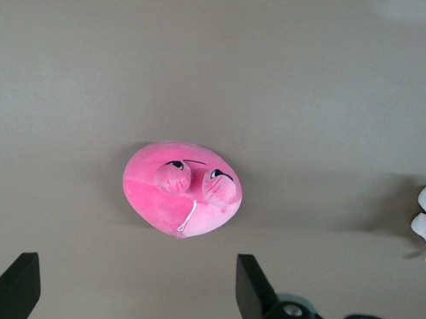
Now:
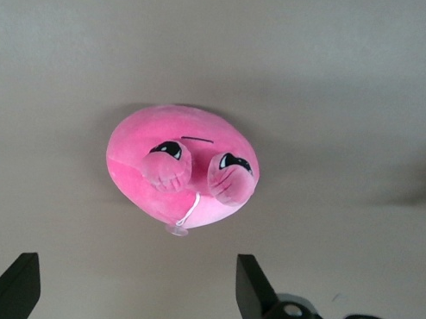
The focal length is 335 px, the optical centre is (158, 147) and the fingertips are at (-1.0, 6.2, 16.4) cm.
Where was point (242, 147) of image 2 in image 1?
[228, 171]
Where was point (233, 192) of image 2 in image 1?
[220, 194]
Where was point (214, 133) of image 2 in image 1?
[207, 158]
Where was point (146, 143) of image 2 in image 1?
[156, 164]
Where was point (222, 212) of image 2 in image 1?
[213, 220]
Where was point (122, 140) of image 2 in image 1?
[137, 164]
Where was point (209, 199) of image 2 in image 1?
[204, 206]
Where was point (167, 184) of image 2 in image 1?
[174, 186]
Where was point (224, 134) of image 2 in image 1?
[214, 160]
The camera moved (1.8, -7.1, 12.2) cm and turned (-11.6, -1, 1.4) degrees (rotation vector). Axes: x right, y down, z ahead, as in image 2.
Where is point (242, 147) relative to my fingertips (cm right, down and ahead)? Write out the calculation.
Same point in image 1: (228, 171)
Lens distortion: small
Corrected for the turn = (228, 171) rotated by (11.6, 1, -1.4) degrees = (234, 101)
Parallax in y = 101 - 147 = -46 px
Pixels from centre = 101 - 147 = -46 px
Depth = (focal length * move down - pixels from centre * move ahead) / parallax = (335 * (-7.1) - (-46) * 12.2) / (-46) = (-2378.5 - (-561.2)) / (-46) = -1817.3 / (-46) = 39.5 cm
Right of the camera = (x - centre x) * depth / focal length = (242 - 158) * 39.5 / 335 = 9.9 cm
Down from the camera = (y - centre y) * depth / focal length = (147 - 147) * 39.5 / 335 = 0.0 cm
From the fingertips = (right, down, depth) - fingertips = (9.9, 0.0, 39.5) - (-1.0, 6.2, 16.4) = (10.9, -6.2, 23.1) cm
Would closing now pinch that exact spot? no
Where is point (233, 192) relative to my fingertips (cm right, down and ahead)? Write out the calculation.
Same point in image 1: (220, 194)
Lens distortion: small
Corrected for the turn = (220, 194) rotated by (11.6, 1, -1.4) degrees = (226, 124)
Parallax in y = 124 - 192 = -68 px
Pixels from centre = 124 - 147 = -23 px
Depth = (focal length * move down - pixels from centre * move ahead) / parallax = (335 * (-7.1) - (-23) * 12.2) / (-68) = (-2378.5 - (-280.6)) / (-68) = -2097.9 / (-68) = 30.9 cm
Right of the camera = (x - centre x) * depth / focal length = (233 - 158) * 30.9 / 335 = 6.9 cm
Down from the camera = (y - centre y) * depth / focal length = (192 - 147) * 30.9 / 335 = 4.2 cm
From the fingertips = (right, down, depth) - fingertips = (6.9, 4.2, 30.9) - (-1.0, 6.2, 16.4) = (7.9, -2.0, 14.5) cm
Would closing now pinch that exact spot? no
